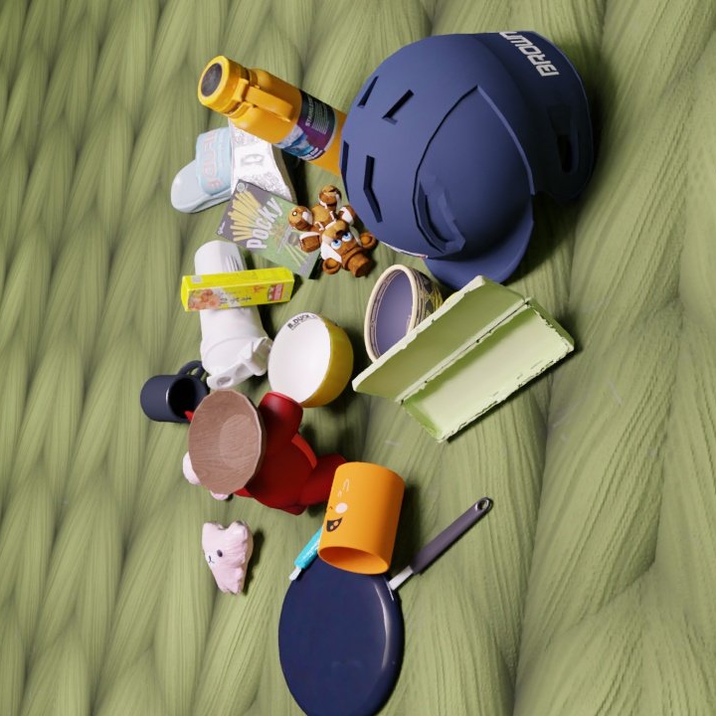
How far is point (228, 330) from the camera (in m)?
1.22
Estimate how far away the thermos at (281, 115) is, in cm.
112.7
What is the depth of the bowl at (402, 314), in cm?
100.9
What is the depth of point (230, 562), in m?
1.16
